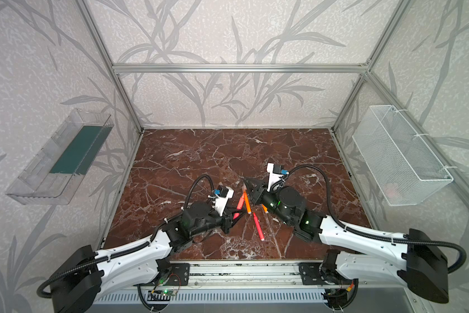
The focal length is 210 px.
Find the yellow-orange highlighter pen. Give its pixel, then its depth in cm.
(248, 208), 90.7 cm
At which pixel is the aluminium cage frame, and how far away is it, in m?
(138, 124), 1.226 m
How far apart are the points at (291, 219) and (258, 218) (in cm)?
30.8
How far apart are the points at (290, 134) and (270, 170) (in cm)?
61.7
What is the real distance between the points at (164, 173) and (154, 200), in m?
0.147
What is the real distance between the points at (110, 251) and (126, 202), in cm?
50.5
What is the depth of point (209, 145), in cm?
115.6
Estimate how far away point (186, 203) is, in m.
0.584
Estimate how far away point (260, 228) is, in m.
0.855
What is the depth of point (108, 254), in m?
0.467
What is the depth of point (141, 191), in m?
0.976
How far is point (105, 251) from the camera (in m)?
0.468
